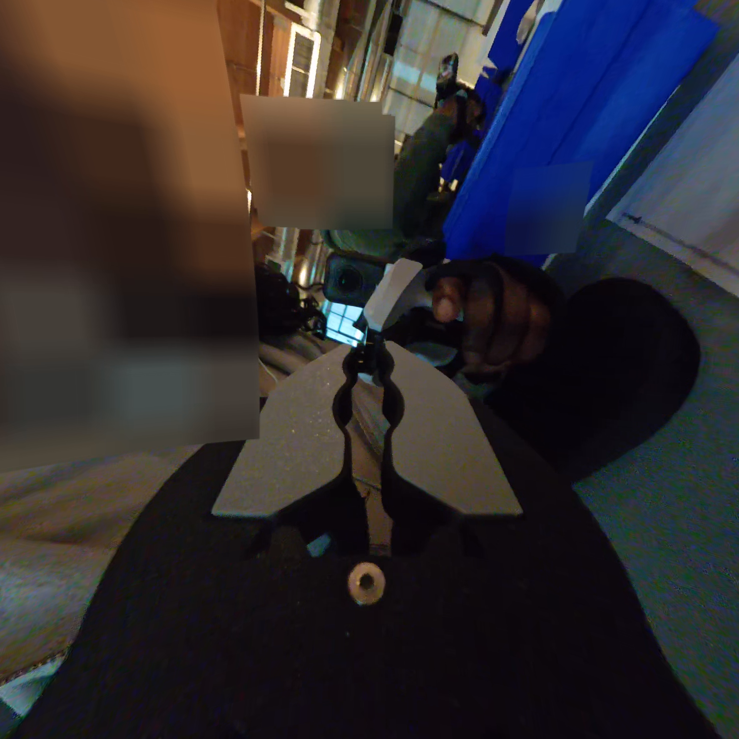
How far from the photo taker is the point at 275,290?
324mm

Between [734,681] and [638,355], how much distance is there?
0.123 metres

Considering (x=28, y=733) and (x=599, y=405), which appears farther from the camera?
(x=599, y=405)

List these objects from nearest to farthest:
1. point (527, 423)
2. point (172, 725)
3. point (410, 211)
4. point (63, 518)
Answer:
point (172, 725) < point (63, 518) < point (527, 423) < point (410, 211)

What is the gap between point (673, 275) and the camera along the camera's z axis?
0.570 feet

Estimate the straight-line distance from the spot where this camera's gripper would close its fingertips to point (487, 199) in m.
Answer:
0.233

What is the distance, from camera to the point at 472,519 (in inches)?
2.46

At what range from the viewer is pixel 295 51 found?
3.508 metres

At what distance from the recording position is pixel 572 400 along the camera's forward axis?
18.7 centimetres

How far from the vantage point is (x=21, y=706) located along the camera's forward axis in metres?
0.125

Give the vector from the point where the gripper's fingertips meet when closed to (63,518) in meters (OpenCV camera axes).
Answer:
(-0.156, 0.087, 0.016)

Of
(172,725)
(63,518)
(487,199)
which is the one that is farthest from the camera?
(487,199)

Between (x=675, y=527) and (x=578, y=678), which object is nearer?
(x=578, y=678)

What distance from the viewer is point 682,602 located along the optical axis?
116mm

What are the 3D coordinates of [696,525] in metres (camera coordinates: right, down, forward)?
(0.127, 0.061, 0.120)

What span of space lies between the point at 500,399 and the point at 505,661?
24.6cm

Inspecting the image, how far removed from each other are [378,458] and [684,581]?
173 millimetres

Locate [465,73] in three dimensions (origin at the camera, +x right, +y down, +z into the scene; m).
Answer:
(1.370, -4.237, 4.441)

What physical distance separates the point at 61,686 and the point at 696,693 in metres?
0.175

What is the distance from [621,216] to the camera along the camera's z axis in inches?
9.41

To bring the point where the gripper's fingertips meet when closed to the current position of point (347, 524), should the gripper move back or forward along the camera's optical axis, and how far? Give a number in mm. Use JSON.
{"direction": "forward", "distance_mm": 50}

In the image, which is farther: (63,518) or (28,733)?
(63,518)

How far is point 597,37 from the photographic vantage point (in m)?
0.211

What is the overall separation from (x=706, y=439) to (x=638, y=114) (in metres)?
0.253

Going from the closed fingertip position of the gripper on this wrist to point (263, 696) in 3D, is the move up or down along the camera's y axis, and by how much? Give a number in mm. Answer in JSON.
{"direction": "down", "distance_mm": 51}

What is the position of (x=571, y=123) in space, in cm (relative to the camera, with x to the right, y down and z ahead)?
(15.8, -19.3, 24.3)

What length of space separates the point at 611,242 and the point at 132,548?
32.0 cm
